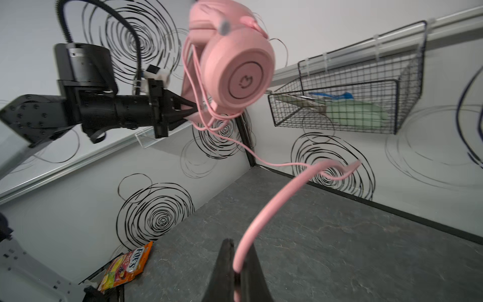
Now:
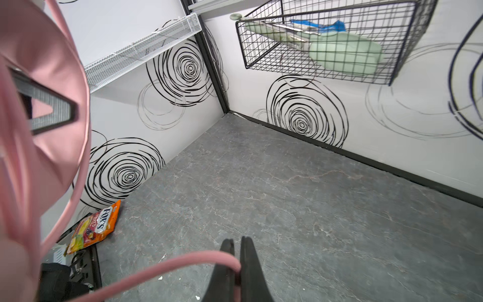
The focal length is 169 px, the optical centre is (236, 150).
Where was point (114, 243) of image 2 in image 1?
[142, 285]
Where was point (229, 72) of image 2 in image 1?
[257, 131]
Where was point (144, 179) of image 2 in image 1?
[174, 224]
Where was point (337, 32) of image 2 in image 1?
[346, 99]
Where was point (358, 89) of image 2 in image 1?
[376, 142]
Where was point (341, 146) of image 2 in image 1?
[371, 199]
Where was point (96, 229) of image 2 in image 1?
[128, 268]
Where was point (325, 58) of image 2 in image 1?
[339, 116]
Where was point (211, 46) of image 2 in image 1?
[243, 113]
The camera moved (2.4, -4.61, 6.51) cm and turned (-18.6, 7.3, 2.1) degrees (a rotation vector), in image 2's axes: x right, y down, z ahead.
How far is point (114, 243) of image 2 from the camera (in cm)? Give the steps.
In image 1: (142, 285)
Lens distortion: small, but non-square pixels can throw off triangulation
Estimated depth ≈ 53.7 cm
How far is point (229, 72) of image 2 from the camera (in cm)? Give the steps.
In image 1: (257, 131)
Lens distortion: small
Without the rotation = (257, 131) rotated by (18.6, -7.3, -2.1) degrees = (234, 71)
Shift in x = 234 − 229 = 5 px, too small to triangulate
Estimated depth ≈ 76.5 cm
